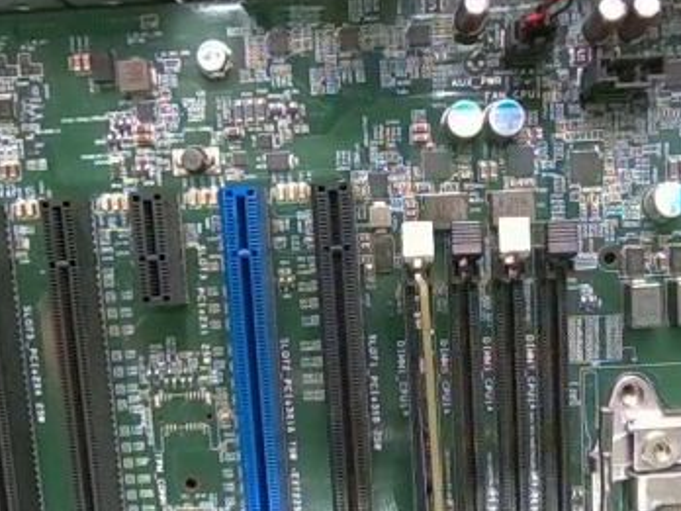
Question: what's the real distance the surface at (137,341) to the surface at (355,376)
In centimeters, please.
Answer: 5.3 cm

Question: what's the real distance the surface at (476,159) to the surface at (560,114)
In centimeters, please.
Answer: 2.2 cm

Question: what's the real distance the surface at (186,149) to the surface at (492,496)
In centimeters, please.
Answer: 10.8 cm

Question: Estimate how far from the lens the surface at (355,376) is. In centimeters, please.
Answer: 17.8 cm

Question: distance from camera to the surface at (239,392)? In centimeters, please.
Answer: 17.6 cm

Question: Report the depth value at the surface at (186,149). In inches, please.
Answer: 7.2 in

